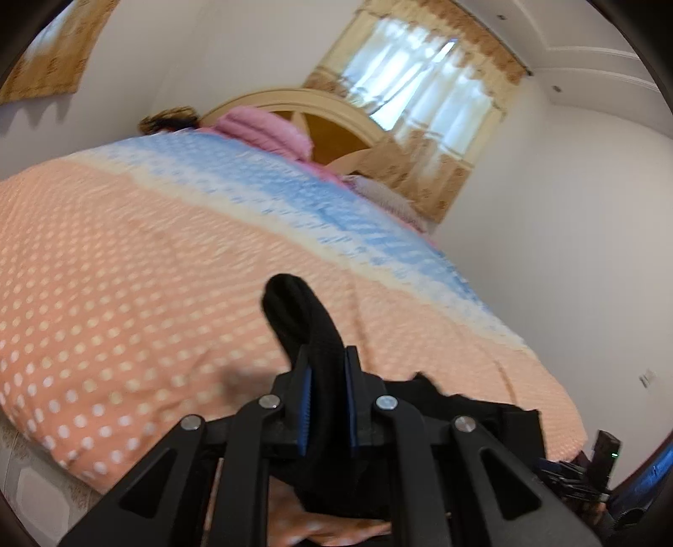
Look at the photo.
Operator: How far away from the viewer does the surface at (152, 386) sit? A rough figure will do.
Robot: About 0.16 meters from the camera.
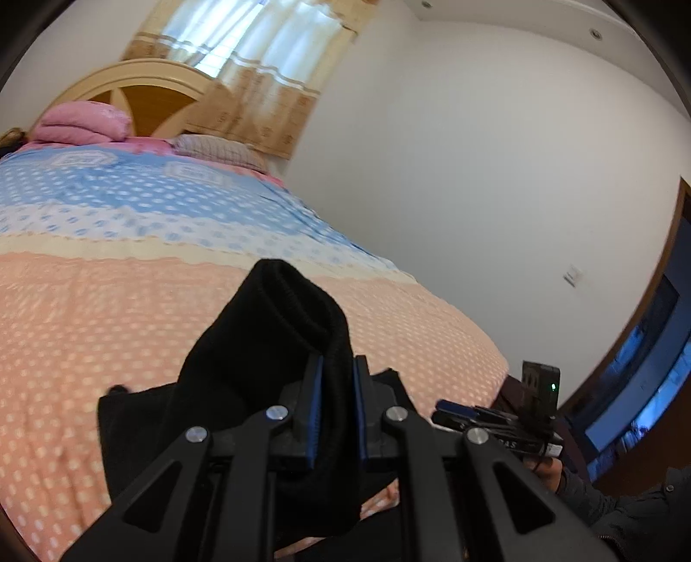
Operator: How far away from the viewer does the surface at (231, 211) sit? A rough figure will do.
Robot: About 0.72 meters from the camera.
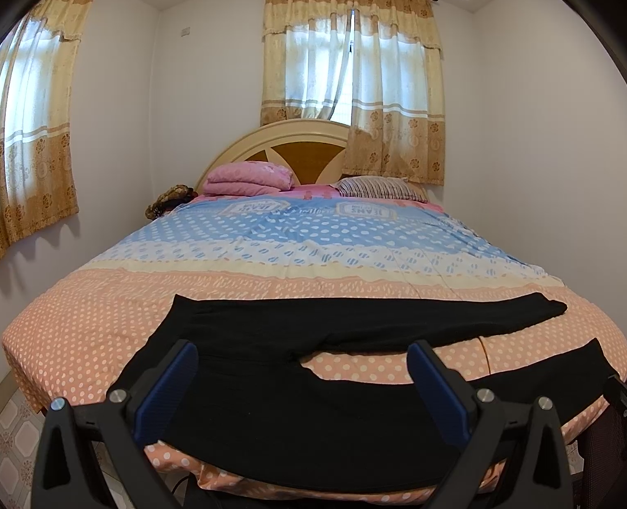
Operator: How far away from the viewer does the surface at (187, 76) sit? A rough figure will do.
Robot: About 1.59 meters from the camera.
